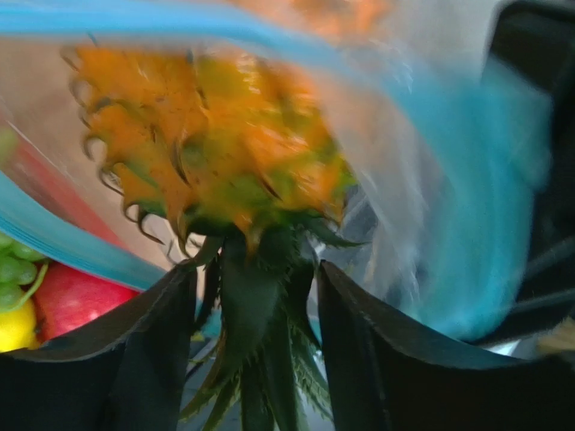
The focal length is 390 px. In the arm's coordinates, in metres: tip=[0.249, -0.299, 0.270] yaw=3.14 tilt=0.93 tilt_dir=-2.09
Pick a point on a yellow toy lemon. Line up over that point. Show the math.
Yellow toy lemon: at (0, 333)
Spot straight below the gripper: (258, 268)
Gap right in the picture ~ -0.089 m
Gap up in the picture ~ -0.075 m
Picture right, in the arm's axes = (cos(yaw), sin(yaw)) = (cos(3.14), sin(3.14)) = (-1.000, 0.002)
Picture up, in the arm's axes = (-sin(yaw), cos(yaw)) = (-0.002, -1.000)
Move = gap right * picture right + gap up * picture up = -0.089 * (-1.000, 0.002) + (-0.075) * (-0.002, -1.000) = (0.089, 0.075) m
New position = tip + move = (0.249, -0.299) + (0.089, 0.075) = (0.338, -0.224) m
Distance to move = sqrt(0.089**2 + 0.075**2) = 0.116 m
Lined up before moving (within 0.02 m)? 0.116 >= 0.02, so no
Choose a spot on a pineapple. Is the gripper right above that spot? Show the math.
Pineapple: at (226, 163)
Spot straight below the gripper: (258, 268)
Gap right in the picture ~ -0.022 m
Gap up in the picture ~ 0.039 m
Picture right, in the arm's axes = (cos(yaw), sin(yaw)) = (cos(3.14), sin(3.14)) = (-1.000, 0.002)
Picture up, in the arm's axes = (-sin(yaw), cos(yaw)) = (-0.002, -1.000)
Move = gap right * picture right + gap up * picture up = -0.022 * (-1.000, 0.002) + 0.039 * (-0.002, -1.000) = (0.022, -0.039) m
New position = tip + move = (0.249, -0.299) + (0.022, -0.039) = (0.271, -0.338) m
Distance to move = sqrt(0.022**2 + (-0.039)**2) = 0.045 m
Lined up (within 0.02 m)? 0.045 >= 0.02, so no
